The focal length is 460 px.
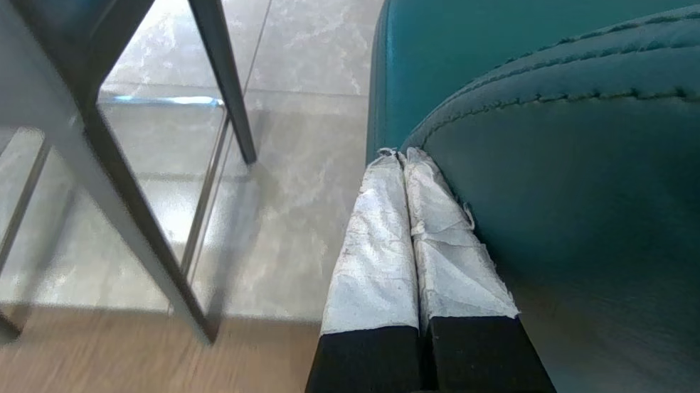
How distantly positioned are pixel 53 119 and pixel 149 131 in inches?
30.67

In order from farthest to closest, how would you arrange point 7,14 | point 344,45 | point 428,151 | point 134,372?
point 344,45 → point 134,372 → point 7,14 → point 428,151

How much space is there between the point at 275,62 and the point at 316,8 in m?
0.285

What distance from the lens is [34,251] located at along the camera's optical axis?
0.940 metres

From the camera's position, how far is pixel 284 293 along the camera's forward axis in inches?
35.57

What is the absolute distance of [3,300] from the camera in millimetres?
877

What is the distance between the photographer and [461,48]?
34.9cm

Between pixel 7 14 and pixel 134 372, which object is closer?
pixel 7 14

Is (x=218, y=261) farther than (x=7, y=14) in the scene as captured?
Yes

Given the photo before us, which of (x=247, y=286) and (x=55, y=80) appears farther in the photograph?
(x=247, y=286)

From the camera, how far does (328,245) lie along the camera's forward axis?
37.94 inches

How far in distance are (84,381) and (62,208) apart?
0.388m

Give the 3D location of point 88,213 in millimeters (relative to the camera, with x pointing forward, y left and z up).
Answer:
(994, 555, -36)

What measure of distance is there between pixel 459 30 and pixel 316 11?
1.186m

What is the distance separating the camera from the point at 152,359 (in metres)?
0.825

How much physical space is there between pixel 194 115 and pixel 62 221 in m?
0.384

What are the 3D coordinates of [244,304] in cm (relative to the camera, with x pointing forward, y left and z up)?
(88.7, 20.1, -20.6)

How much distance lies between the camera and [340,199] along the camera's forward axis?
3.387 ft

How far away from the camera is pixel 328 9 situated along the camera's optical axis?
1.455 meters

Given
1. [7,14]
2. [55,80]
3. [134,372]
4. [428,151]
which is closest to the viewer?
[428,151]

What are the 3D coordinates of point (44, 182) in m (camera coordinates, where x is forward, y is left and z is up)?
(1.036, 0.676, 0.032)

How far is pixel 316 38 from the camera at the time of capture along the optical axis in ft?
4.489

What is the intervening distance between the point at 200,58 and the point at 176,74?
86 millimetres
